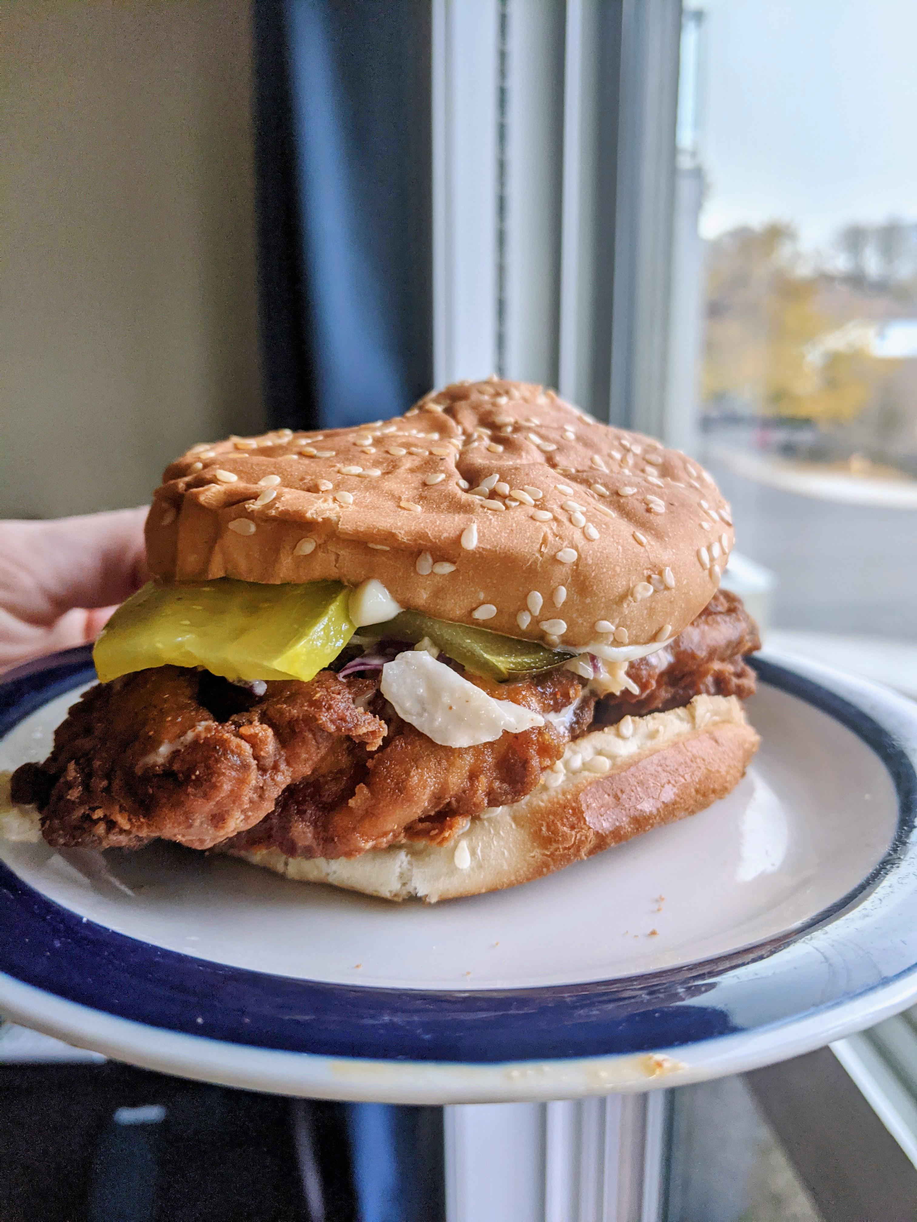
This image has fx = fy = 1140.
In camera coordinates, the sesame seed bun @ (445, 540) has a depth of 19 centimeters.
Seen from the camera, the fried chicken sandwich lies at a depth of 20 centimeters.
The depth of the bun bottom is 20 centimeters.
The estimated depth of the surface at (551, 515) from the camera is 20 centimeters.
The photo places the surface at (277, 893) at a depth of 20 centimeters.
